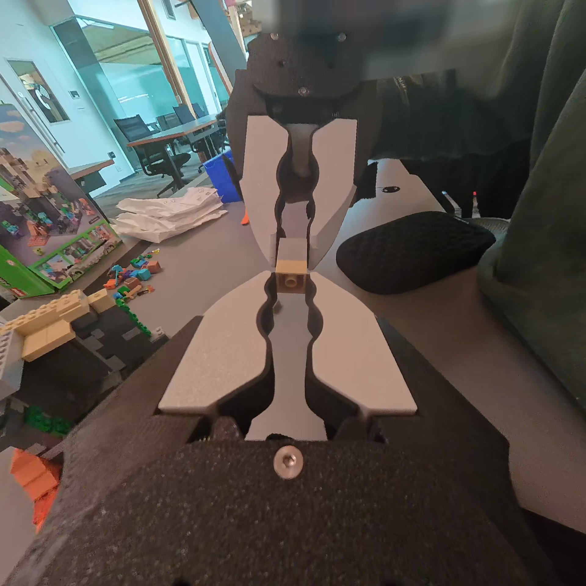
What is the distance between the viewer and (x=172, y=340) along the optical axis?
82 millimetres

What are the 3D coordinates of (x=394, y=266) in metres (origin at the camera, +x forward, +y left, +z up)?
(0.283, -0.117, 0.030)

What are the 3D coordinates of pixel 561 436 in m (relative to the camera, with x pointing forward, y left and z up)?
(0.155, -0.169, -0.091)

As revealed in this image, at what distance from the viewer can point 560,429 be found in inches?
6.22

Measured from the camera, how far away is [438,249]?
0.953 ft

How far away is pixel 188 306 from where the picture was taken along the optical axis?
337mm

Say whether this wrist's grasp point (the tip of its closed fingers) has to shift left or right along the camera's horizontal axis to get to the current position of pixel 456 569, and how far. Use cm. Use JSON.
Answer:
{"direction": "right", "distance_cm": 2.6}

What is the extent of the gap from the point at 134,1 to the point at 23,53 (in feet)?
7.300

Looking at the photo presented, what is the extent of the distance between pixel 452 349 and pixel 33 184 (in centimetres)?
66.7

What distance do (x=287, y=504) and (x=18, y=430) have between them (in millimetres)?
222

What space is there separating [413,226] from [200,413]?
1.174 feet

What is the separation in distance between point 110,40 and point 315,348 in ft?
23.107

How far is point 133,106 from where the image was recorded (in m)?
4.802

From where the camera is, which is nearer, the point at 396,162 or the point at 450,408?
the point at 450,408

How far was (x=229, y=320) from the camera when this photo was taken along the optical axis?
9.1 centimetres

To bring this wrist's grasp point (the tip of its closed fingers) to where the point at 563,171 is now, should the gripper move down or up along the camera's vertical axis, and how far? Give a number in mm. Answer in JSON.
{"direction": "up", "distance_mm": 76}

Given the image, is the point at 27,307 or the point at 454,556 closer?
the point at 454,556

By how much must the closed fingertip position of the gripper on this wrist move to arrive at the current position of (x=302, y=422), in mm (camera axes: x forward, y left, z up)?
(49, -9, -111)

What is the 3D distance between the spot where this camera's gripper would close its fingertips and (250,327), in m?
0.061

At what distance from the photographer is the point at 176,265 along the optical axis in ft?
1.429

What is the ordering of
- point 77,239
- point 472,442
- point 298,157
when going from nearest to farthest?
point 472,442, point 298,157, point 77,239

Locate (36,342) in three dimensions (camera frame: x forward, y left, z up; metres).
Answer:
(0.192, 0.201, -0.039)

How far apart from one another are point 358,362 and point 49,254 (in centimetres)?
57.9

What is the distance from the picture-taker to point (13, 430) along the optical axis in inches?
6.24

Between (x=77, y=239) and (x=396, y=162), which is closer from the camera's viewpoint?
(x=77, y=239)

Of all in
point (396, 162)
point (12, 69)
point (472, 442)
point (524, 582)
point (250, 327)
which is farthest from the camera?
point (12, 69)

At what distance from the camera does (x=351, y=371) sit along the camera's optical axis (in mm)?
73
